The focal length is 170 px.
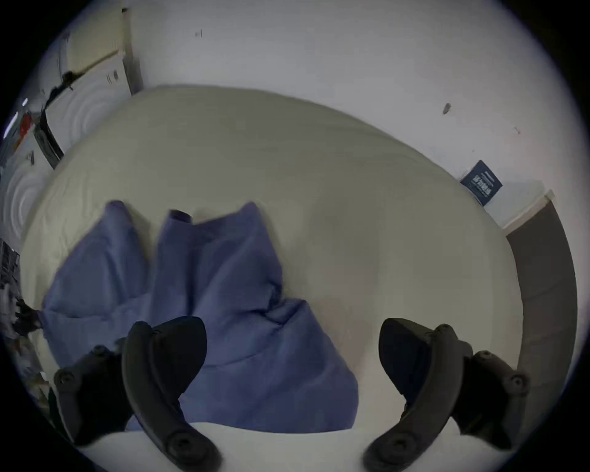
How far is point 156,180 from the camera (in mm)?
204

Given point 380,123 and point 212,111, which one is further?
point 380,123

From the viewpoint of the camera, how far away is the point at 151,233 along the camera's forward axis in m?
0.168

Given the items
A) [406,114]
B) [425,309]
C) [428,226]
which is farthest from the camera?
[406,114]

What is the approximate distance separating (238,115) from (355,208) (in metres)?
0.316

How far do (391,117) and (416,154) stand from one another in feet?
0.497

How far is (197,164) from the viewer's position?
227 millimetres

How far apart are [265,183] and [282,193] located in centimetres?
2.8

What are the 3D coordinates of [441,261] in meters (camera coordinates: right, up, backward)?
(0.232, -0.040, -0.211)

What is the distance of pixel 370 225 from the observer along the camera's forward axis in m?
0.219

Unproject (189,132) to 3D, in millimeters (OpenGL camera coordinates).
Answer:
(-211, 206, -266)

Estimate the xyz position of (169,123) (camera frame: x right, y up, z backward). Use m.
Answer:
(-0.297, 0.266, -0.282)

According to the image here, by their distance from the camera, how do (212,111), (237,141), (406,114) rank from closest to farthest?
(237,141)
(212,111)
(406,114)

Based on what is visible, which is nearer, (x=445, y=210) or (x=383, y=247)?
(x=383, y=247)

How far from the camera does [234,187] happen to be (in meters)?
0.214

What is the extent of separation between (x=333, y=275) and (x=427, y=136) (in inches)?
21.97

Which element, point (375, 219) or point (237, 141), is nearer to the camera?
point (375, 219)

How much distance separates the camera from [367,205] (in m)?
0.235

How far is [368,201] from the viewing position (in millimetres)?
238

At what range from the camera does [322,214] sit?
0.215 meters

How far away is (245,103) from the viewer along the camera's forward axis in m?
0.349

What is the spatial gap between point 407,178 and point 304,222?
0.250m

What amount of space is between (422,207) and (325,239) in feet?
0.688
